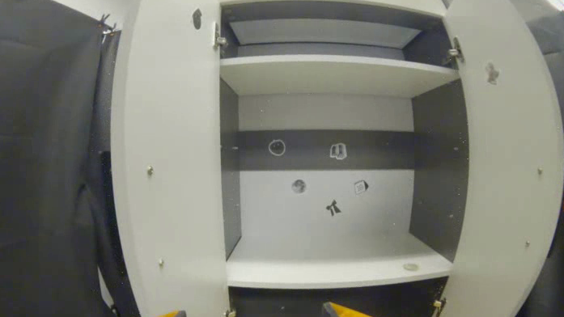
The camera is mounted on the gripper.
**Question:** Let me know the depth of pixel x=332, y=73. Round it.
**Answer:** Somewhere near 22 in.

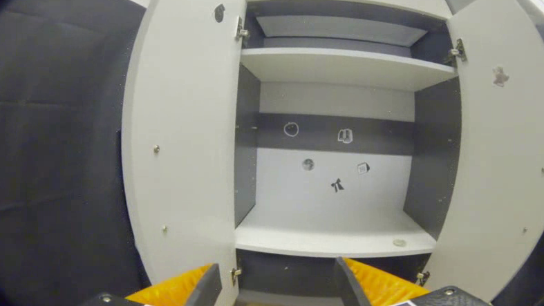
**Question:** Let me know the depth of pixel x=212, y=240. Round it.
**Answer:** Somewhere near 14 in.

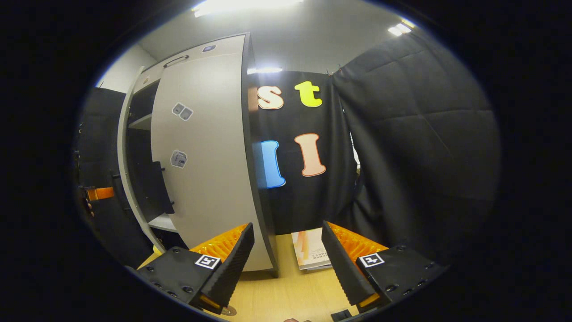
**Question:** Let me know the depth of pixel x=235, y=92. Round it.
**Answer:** Somewhere near 11 in.

